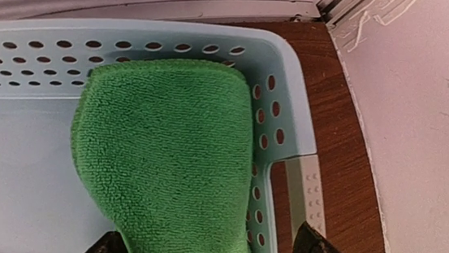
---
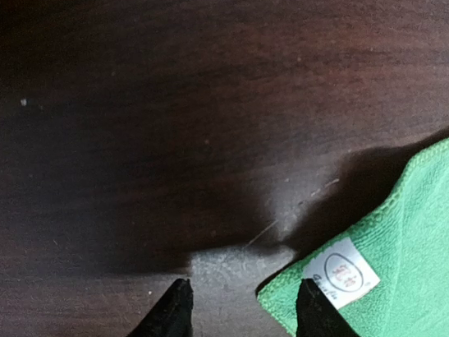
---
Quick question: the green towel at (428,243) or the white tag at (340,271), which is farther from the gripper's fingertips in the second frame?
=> the green towel
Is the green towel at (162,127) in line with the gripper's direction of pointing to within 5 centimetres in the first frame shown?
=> yes
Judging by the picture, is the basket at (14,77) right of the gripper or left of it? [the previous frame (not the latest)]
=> left
